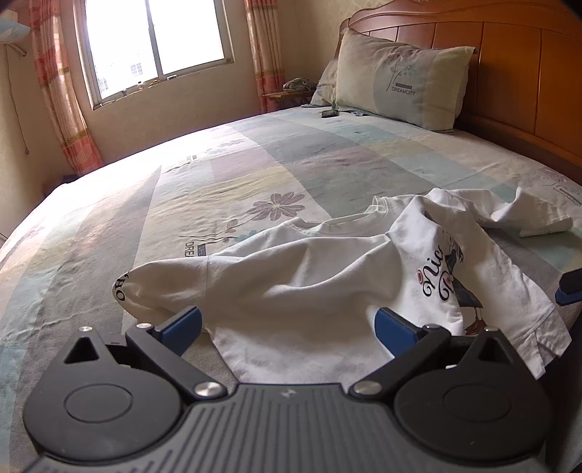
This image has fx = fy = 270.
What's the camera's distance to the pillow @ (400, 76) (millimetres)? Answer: roughly 779mm
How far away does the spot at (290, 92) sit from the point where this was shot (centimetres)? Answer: roughly 172.0cm
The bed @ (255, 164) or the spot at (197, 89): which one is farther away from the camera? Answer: the spot at (197, 89)
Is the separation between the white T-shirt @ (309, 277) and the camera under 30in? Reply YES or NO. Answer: YES
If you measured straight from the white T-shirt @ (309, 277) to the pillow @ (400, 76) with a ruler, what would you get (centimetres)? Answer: roughly 88.9cm
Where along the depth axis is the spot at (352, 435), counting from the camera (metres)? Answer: roughly 0.045m
